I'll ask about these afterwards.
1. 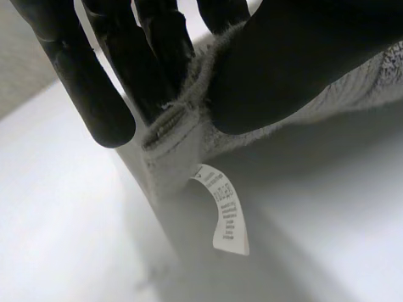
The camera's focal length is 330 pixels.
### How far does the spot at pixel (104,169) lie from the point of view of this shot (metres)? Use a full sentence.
By my estimate, the spot at pixel (104,169) is 0.351 m from the camera.

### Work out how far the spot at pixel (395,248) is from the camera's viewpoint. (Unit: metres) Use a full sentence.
From the viewpoint of this photo, the spot at pixel (395,248) is 0.168 m away.

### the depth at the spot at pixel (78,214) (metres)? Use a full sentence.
The camera is separated from the spot at pixel (78,214) by 0.318 m.

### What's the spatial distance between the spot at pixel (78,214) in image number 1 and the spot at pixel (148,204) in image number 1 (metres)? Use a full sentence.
distance from the spot at pixel (78,214) in image number 1 to the spot at pixel (148,204) in image number 1 is roughly 0.084 m

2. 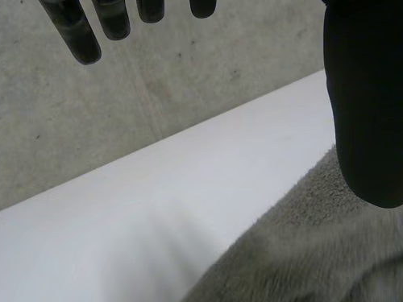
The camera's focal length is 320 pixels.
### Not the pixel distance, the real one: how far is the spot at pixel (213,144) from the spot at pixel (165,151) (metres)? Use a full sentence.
The real-world distance between the spot at pixel (213,144) and the spot at pixel (165,151) is approximately 0.101 m.

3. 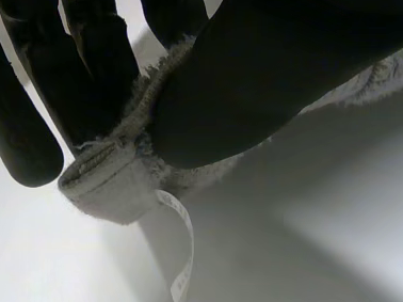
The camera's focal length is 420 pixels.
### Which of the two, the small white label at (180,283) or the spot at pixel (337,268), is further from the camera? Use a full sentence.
In terms of distance to the camera, between the small white label at (180,283) and the spot at pixel (337,268) the larger belongs to the small white label at (180,283).

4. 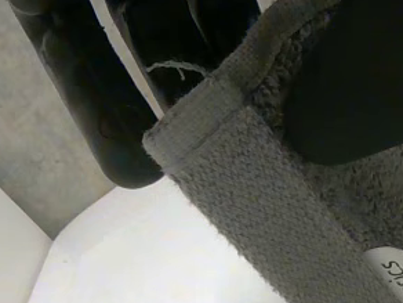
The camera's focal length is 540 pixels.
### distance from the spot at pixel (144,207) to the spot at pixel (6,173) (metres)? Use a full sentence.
The estimated distance from the spot at pixel (6,173) to the spot at pixel (144,207) is 0.221 m.

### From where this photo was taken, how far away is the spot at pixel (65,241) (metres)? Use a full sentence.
From the lens, the spot at pixel (65,241) is about 0.632 m away.

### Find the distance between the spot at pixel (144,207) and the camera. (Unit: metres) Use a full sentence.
From the lens, the spot at pixel (144,207) is about 0.543 m away.

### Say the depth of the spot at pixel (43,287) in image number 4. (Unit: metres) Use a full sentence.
Relative to the camera, the spot at pixel (43,287) in image number 4 sits at a depth of 0.549 m.

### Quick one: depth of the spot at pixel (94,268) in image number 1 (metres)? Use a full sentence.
In camera coordinates, the spot at pixel (94,268) in image number 1 has a depth of 0.260 m.

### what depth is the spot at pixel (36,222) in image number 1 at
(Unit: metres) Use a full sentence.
Along the camera's viewing axis, the spot at pixel (36,222) in image number 1 is 0.345 m out.

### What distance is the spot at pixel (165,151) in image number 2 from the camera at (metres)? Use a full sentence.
The distance from the camera to the spot at pixel (165,151) in image number 2 is 0.612 m.

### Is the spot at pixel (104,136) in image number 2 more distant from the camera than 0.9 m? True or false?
false

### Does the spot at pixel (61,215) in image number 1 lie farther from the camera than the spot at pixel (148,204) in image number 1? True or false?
true

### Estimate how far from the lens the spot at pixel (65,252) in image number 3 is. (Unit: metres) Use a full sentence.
The distance from the camera to the spot at pixel (65,252) in image number 3 is 0.318 m.

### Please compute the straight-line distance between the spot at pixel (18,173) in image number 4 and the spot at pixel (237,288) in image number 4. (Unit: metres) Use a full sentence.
The estimated distance from the spot at pixel (237,288) in image number 4 to the spot at pixel (18,173) in image number 4 is 0.448 m.

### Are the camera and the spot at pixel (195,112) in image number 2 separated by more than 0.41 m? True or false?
true

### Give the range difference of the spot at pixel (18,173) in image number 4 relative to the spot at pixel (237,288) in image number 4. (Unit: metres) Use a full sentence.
The depth gap between the spot at pixel (237,288) in image number 4 and the farther spot at pixel (18,173) in image number 4 is 0.378 m.

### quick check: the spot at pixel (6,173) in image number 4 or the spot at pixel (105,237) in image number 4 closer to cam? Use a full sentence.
The spot at pixel (6,173) in image number 4 and the spot at pixel (105,237) in image number 4 differ in depth, and the closer of them is the spot at pixel (105,237) in image number 4.

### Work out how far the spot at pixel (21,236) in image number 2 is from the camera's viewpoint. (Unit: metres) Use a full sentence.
The depth of the spot at pixel (21,236) in image number 2 is 0.474 m.

